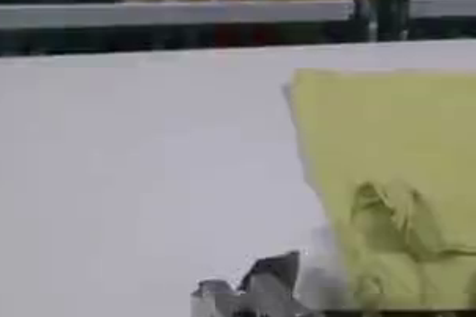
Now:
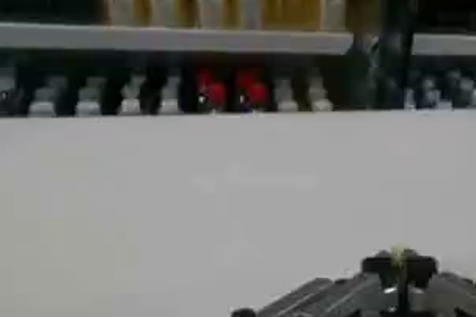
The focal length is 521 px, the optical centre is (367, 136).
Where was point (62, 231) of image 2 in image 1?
[43, 126]
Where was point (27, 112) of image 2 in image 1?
hidden
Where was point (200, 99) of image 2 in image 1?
hidden
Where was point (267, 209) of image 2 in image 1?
[224, 111]
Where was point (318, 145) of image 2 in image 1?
[283, 68]
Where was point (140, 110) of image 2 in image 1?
hidden
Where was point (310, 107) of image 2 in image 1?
hidden
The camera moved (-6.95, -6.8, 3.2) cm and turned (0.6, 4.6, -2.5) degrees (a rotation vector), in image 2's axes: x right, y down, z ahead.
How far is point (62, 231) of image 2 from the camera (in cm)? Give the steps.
Match in image 1: (43, 126)
Lens distortion: small
With the camera's turn undone = (43, 126) rotated by (-0.6, -4.6, 2.5) degrees = (-17, 115)
Parallax in y = 115 − 231 = -116 px
Pixels from centre = 115 − 136 = -21 px
Depth = (focal length × move down − pixels from centre × move ahead) / parallax = (521 × (-6.8) − (-21) × 3.2) / (-116) = (-3542.8 − (-67.2)) / (-116) = -3475.6 / (-116) = 30.0 cm
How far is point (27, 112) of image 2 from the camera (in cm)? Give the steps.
Match in image 1: hidden, so can't triangulate
Depth by eye ≈ 90.4 cm
